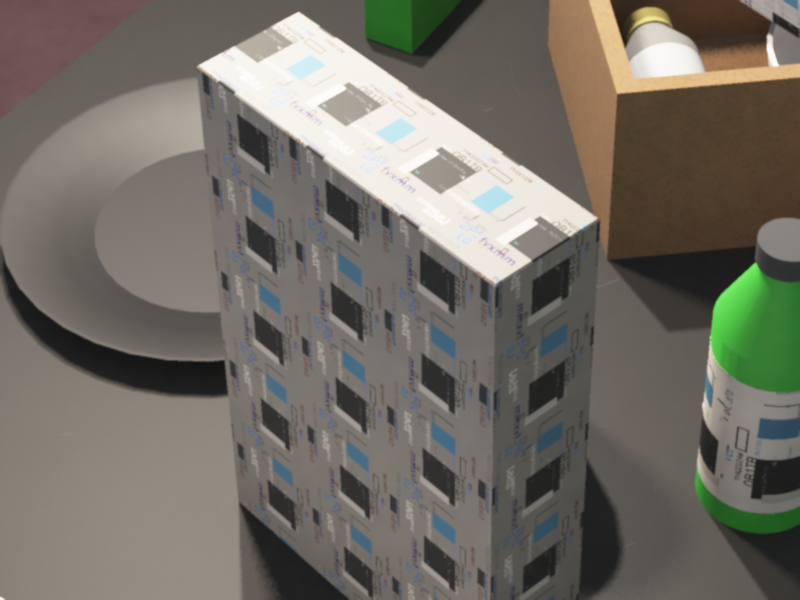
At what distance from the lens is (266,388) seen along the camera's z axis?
3.598 ft

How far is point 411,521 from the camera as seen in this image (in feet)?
3.433

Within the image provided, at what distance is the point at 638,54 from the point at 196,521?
1.327 feet

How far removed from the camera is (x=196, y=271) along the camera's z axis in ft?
4.292

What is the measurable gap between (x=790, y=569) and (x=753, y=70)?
27.2 cm

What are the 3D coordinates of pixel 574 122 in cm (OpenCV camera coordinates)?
(10.4, -10.5, 138.4)

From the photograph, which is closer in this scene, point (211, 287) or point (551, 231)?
point (551, 231)

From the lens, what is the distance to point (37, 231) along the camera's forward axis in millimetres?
1320

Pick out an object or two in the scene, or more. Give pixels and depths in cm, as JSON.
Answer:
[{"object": "box", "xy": [396, 329], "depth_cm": 97.0}]

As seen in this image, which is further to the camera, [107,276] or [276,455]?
[107,276]

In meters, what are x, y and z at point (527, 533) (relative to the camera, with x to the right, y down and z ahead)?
(0.056, 0.102, 1.015)

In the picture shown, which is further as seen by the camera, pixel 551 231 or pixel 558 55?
pixel 558 55

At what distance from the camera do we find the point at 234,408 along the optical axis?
1136 millimetres

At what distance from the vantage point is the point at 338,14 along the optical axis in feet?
4.874

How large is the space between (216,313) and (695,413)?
0.878ft

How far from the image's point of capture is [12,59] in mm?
2648

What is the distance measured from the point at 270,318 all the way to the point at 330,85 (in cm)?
12.7

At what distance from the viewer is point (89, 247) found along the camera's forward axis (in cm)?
132.2
